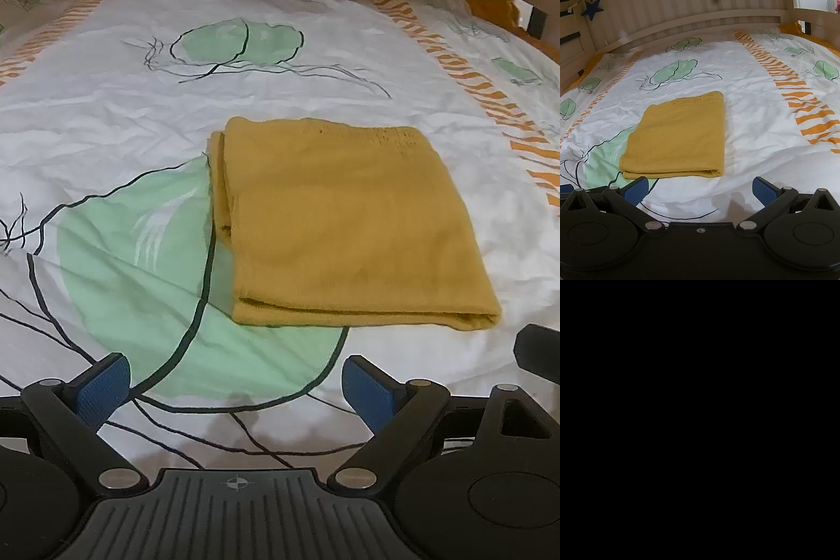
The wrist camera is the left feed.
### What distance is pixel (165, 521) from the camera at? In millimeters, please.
The depth is 51 mm.

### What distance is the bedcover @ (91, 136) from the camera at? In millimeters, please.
The depth is 383 mm.

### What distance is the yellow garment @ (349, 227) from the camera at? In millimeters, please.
The depth is 280 mm.

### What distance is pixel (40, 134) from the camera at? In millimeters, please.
The depth is 383 mm.

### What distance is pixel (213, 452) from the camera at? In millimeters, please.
The depth is 188 mm.

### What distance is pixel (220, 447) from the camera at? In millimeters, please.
The depth is 191 mm.

